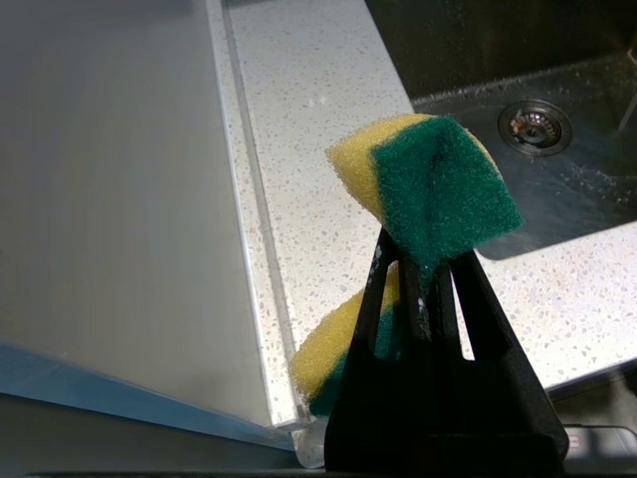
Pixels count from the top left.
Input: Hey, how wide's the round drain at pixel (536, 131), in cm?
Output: The round drain at pixel (536, 131): about 11 cm.
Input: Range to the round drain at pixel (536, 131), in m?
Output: Roughly 0.67 m.
